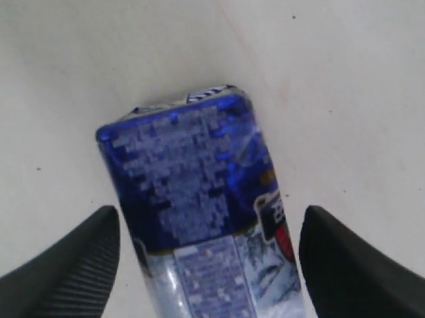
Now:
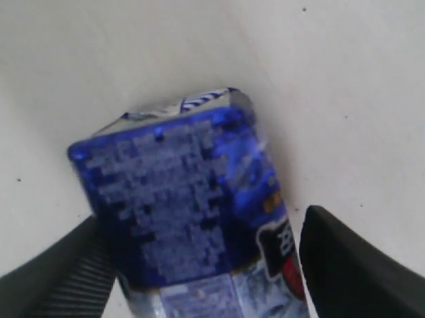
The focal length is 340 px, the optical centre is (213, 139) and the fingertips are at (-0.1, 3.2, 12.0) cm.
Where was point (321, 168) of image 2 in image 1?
[309, 157]
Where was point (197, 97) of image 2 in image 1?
[200, 93]
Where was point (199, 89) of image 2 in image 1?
[200, 88]
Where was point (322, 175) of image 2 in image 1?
[310, 163]
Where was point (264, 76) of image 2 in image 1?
[259, 74]
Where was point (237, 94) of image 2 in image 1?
[235, 89]
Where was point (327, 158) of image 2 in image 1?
[315, 148]
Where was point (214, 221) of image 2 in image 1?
[220, 190]
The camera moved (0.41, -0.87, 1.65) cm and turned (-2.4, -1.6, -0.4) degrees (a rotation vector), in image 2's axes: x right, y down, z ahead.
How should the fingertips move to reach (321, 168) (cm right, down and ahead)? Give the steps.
Same point in image 1: (309, 157)
Lens distortion: small
Without the rotation = (309, 157) rotated by (2.4, 1.6, 0.4) degrees = (319, 144)
Disparity in y = 144 - 168 = -24 px
Pixels from centre = 144 - 139 = 5 px
Depth = (focal length * move down - pixels from centre * move ahead) / disparity = (340 * (-0.87) - 5 * 1.65) / (-24) = (-295.8 - 8.25) / (-24) = -304.05 / (-24) = 12.7 cm
Right of the camera = (x - centre x) * depth / focal length = (321 - 213) * 12.7 / 340 = 4.0 cm
Down from the camera = (y - centre y) * depth / focal length = (168 - 139) * 12.7 / 340 = 1.1 cm
Offset = (right, down, depth) - fingertips = (4.0, 1.1, 12.7) - (-0.1, 3.2, 12.0) = (4.1, -2.1, 0.7) cm
If I closed now, would that point be between the fingertips? no
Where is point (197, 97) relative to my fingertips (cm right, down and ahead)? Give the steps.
Same point in image 1: (200, 93)
Lens distortion: small
Without the rotation = (200, 93) rotated by (2.4, 1.6, 0.4) degrees = (210, 78)
Disparity in y = 78 - 97 = -19 px
Pixels from centre = 78 - 139 = -61 px
Depth = (focal length * move down - pixels from centre * move ahead) / disparity = (340 * (-0.87) - (-61) * 1.65) / (-19) = (-295.8 - (-100.65)) / (-19) = -195.15 / (-19) = 10.3 cm
Right of the camera = (x - centre x) * depth / focal length = (197 - 213) * 10.3 / 340 = -0.5 cm
Down from the camera = (y - centre y) * depth / focal length = (97 - 139) * 10.3 / 340 = -1.3 cm
Offset = (right, down, depth) - fingertips = (-0.5, -1.3, 10.3) - (-0.1, 3.2, 12.0) = (-0.4, -4.5, -1.7) cm
If I closed now, would that point be between the fingertips? no
